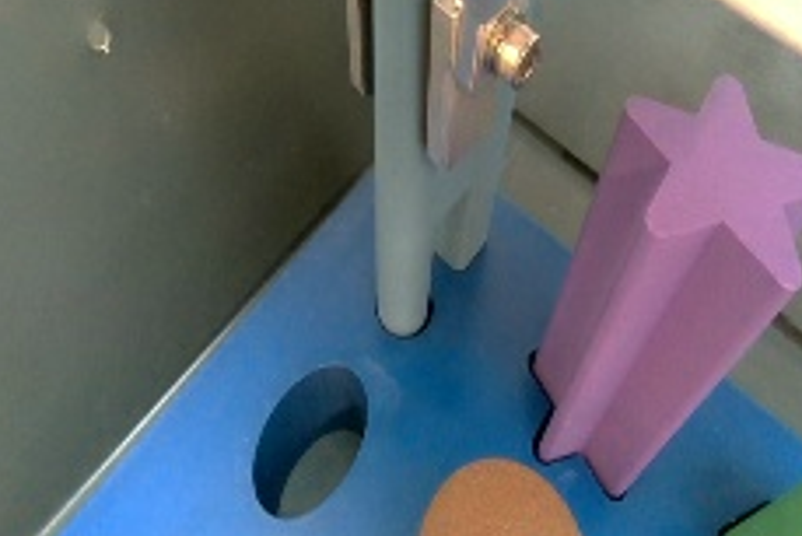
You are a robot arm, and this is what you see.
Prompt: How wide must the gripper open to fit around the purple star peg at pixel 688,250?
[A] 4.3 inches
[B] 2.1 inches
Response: [B] 2.1 inches

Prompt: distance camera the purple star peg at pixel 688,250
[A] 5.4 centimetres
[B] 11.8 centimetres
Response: [B] 11.8 centimetres

